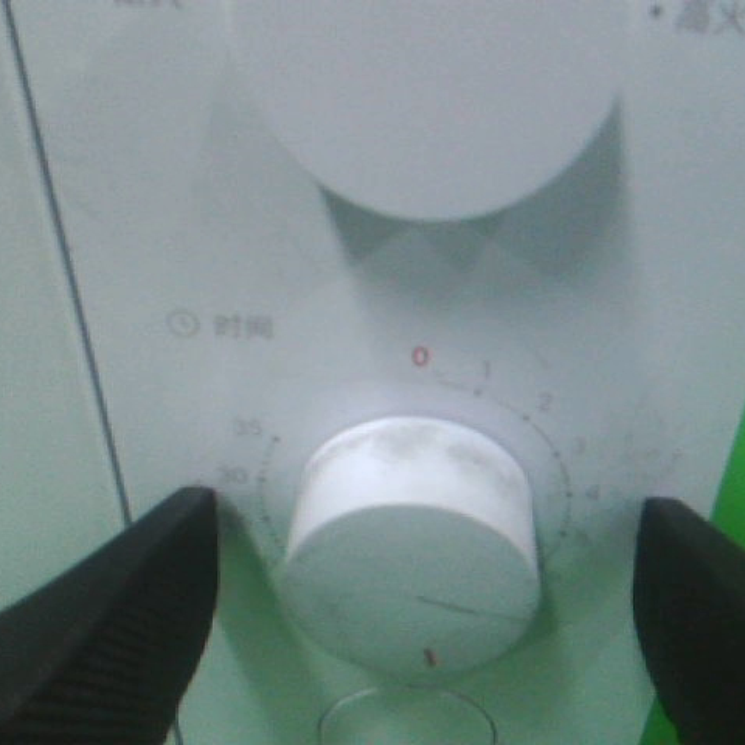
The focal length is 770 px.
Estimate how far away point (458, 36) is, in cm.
7.1
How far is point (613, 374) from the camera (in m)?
0.11
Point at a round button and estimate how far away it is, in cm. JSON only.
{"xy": [407, 722], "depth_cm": 15.1}
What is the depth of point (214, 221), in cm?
9.8
